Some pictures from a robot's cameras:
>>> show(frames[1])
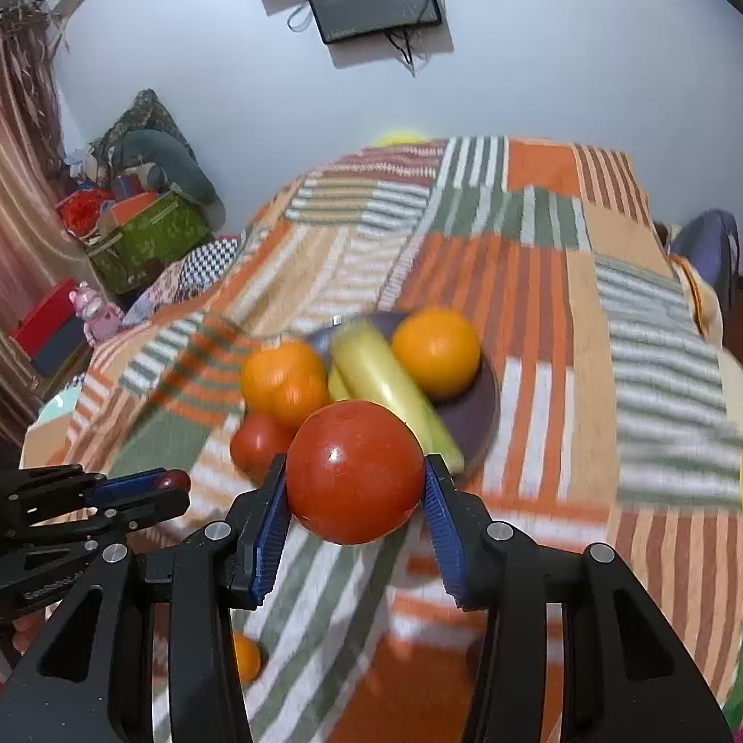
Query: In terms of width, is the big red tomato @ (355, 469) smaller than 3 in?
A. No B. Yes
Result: B. Yes
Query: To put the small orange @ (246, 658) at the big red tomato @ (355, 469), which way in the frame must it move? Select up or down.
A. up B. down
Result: A. up
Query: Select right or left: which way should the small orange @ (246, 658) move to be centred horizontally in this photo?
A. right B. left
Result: A. right
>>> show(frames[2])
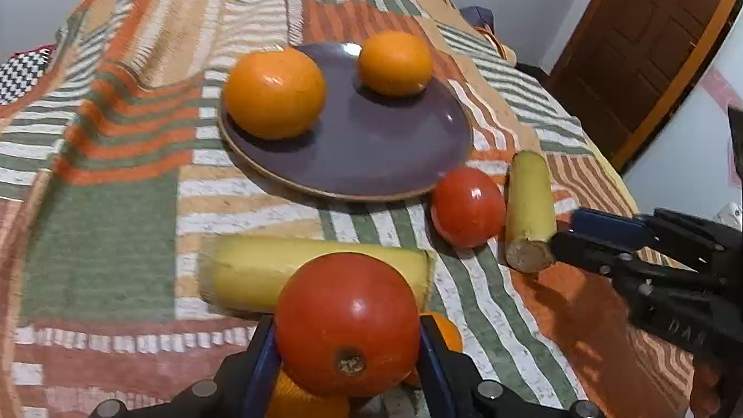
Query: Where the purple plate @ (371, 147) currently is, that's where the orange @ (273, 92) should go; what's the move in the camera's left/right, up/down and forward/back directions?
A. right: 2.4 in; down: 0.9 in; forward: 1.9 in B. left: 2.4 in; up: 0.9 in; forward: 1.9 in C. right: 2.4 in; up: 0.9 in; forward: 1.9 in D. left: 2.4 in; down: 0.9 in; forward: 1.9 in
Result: A. right: 2.4 in; down: 0.9 in; forward: 1.9 in
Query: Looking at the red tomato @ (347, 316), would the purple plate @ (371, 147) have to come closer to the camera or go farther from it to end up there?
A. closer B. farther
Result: A. closer
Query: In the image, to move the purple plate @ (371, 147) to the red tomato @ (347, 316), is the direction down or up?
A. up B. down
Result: B. down
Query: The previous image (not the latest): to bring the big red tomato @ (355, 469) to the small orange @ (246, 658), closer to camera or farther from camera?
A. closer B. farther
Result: B. farther
